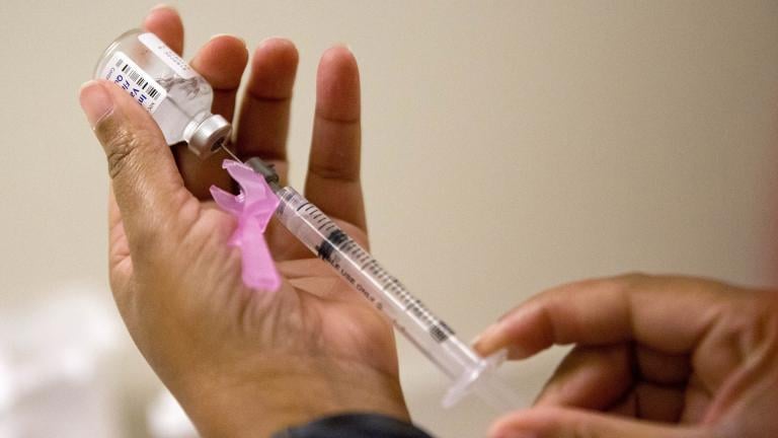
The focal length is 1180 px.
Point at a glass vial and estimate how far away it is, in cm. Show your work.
Position in the image: (165, 90)
Edges: (114, 41), (222, 144)
Size in pixels = sqrt((222 - 114)^2 + (144 - 41)^2) = 149 px
Physical size ≈ 4.3 cm
Depth = focal length * physical size / size in pixels = 1180 * 4.3 / 149 = 34.1 cm
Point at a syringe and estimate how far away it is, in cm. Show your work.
Position in the image: (389, 298)
Edges: (245, 162), (509, 410)
Size in pixels = sqrt((509 - 245)^2 + (410 - 162)^2) = 362 px
Physical size ≈ 9.8 cm
Depth = focal length * physical size / size in pixels = 1180 * 9.8 / 362 = 31.9 cm
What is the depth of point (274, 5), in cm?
44.5
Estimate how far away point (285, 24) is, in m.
0.447
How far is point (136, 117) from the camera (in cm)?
33.1
